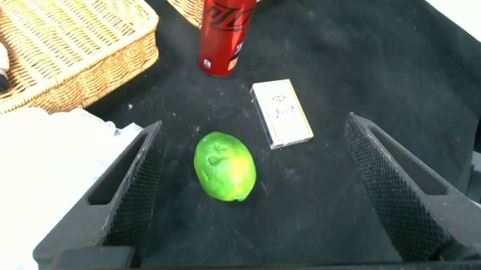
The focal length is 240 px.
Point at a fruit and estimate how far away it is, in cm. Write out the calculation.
Pixel: (225, 166)
Edge pixels: (211, 133), (238, 200)
Size in the image = √((238 - 211)² + (200 - 133)²) = 72 px
Actual size ≈ 7.9 cm
Distance = focal length × actual size / size in the image = 240 × 7.9 / 72 = 26.3 cm
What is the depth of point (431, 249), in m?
0.070
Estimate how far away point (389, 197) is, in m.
0.088
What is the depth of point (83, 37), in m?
0.326
